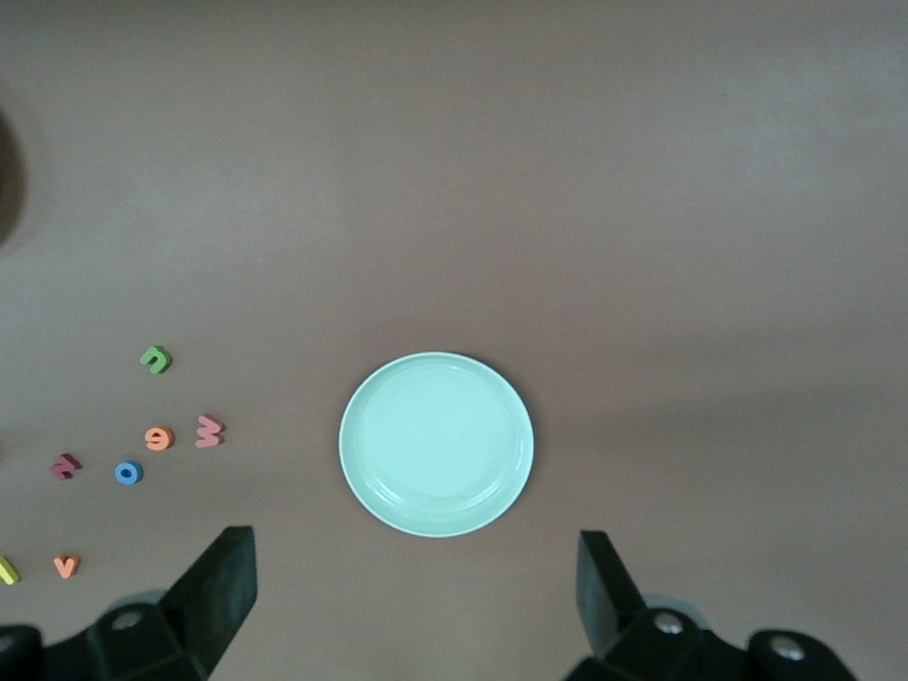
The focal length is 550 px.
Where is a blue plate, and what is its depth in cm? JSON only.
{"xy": [436, 429], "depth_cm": 57.3}
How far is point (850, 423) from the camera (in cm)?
56.5
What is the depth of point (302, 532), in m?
0.603
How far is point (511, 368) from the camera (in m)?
0.567
